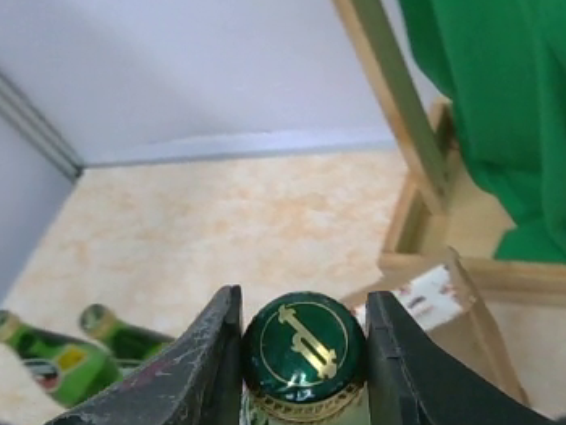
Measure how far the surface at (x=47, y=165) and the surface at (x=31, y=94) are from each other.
126 millimeters
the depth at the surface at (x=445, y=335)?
418 millimeters
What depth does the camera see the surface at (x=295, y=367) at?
131 millimeters
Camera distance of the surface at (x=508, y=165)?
616 millimeters
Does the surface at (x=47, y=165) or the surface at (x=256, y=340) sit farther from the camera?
the surface at (x=47, y=165)
